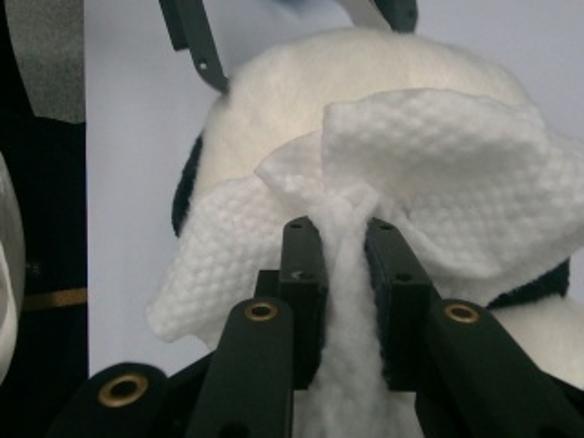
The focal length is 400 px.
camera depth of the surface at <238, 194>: 10.1 cm
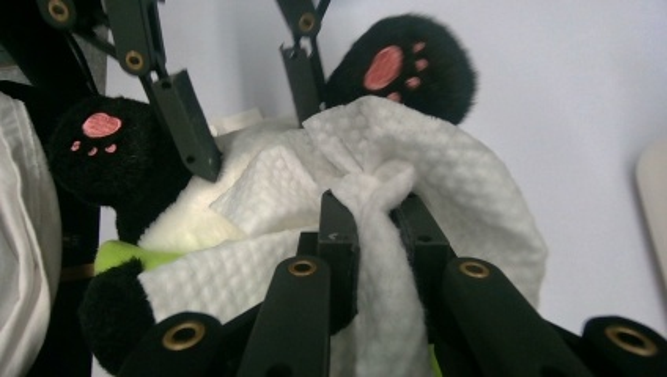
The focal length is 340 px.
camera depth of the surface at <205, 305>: 8.5 cm
